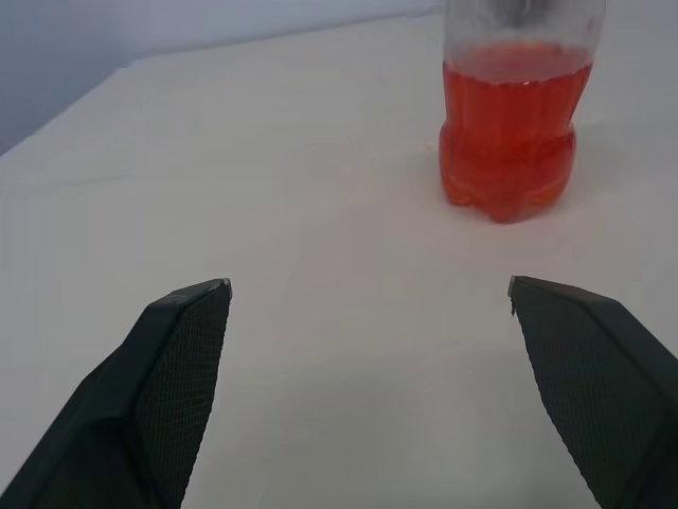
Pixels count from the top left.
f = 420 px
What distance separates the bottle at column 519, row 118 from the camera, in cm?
18.8 centimetres
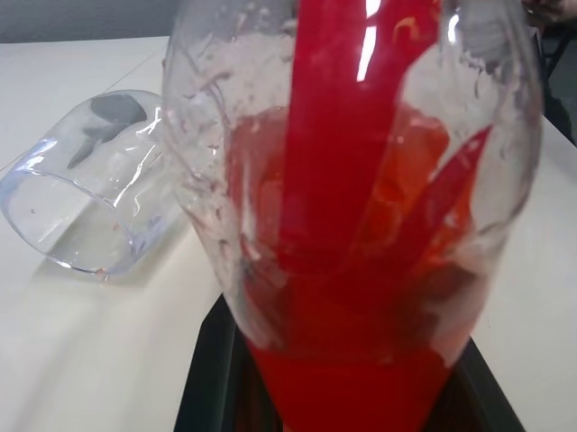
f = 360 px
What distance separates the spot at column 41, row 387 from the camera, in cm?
12.7 centimetres
